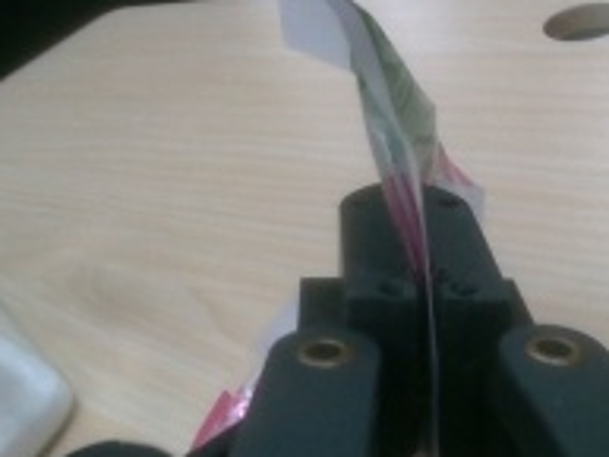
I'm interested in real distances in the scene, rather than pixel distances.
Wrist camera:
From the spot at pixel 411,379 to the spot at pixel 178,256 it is 27.5 cm.
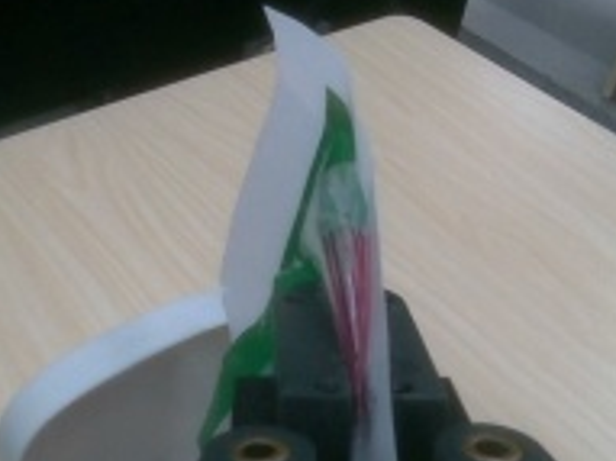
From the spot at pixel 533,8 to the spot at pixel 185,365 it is 217.5 cm.
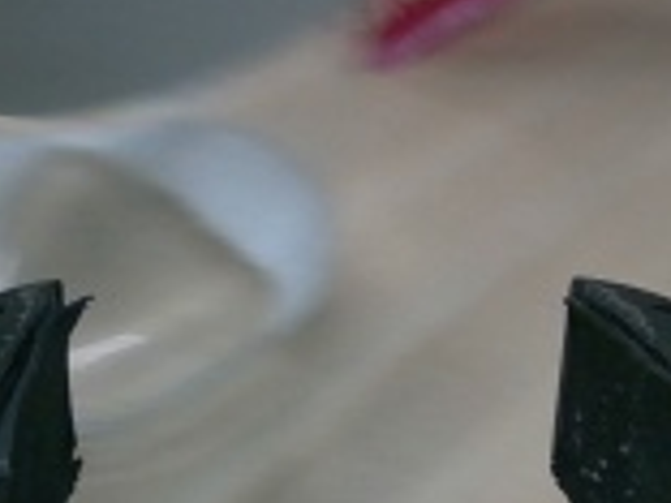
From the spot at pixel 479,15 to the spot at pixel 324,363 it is 14.3 cm.
